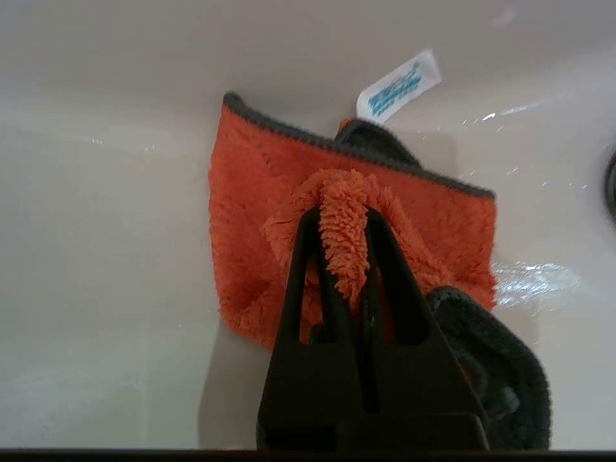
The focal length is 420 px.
[request] Distance of the spot at (518, 379) relative to the spot at (428, 219) (cm)? Leave out the unit.
[reply] 6.6
[request] What depth would a depth sensor at the camera report for the spot at (428, 219) (cm)? Leave out the unit.
[reply] 16.9
[request] How far from the camera would you say the spot at (518, 379) is (cm)? Leave out the unit.
[reply] 13.9
